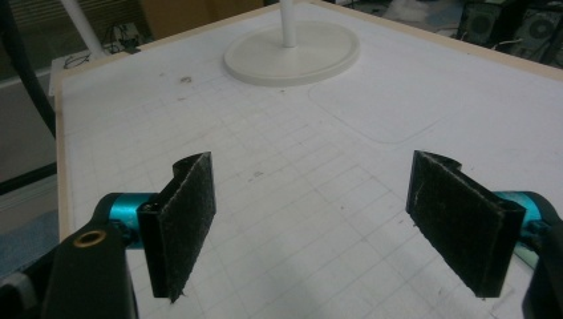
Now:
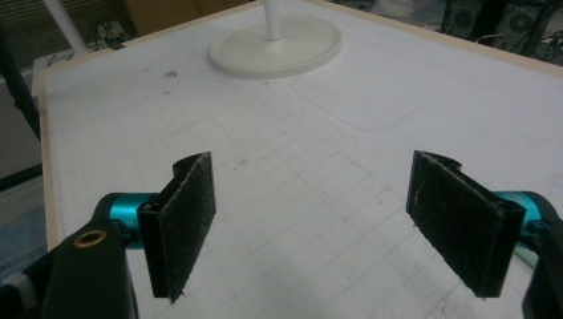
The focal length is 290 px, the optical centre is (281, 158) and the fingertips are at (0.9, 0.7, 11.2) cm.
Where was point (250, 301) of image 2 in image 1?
out of view
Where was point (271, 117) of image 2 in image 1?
[287, 127]
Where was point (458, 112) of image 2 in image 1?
[482, 126]
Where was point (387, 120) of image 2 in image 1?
[407, 132]
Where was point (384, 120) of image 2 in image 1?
[404, 132]
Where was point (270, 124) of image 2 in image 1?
[285, 134]
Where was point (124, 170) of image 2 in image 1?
[137, 179]
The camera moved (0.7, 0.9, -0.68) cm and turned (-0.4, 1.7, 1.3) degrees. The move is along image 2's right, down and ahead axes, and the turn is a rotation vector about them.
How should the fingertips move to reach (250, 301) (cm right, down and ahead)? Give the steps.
Match in image 1: out of view, so can't triangulate
Depth by eye: about 18.2 cm
Right of the camera = (x - centre x) * depth / focal length = (250 - 281) * 18.2 / 290 = -1.9 cm
Down from the camera = (y - centre y) * depth / focal length = (301 - 158) * 18.2 / 290 = 9.0 cm
Offset = (right, down, depth) - fingertips = (-1.9, 9.0, 18.2) - (0.9, 0.7, 11.2) = (-2.8, 8.3, 7.0) cm
Would closing now pinch that exact spot? no
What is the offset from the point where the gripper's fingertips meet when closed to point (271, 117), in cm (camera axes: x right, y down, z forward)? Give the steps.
Match in image 1: (287, 127)
Lens distortion: small
Without the rotation = (287, 127) rotated by (0.4, -1.7, -1.3) degrees = (278, 125)
Parallax in y = 125 - 117 = 8 px, too small to triangulate
Depth by eye: about 32.1 cm
Right of the camera = (x - centre x) * depth / focal length = (271 - 281) * 32.1 / 290 = -1.1 cm
Down from the camera = (y - centre y) * depth / focal length = (117 - 158) * 32.1 / 290 = -4.5 cm
Offset = (right, down, depth) - fingertips = (-1.1, -4.5, 32.1) - (0.9, 0.7, 11.2) = (-2.0, -5.2, 20.9) cm
Would closing now pinch that exact spot? no
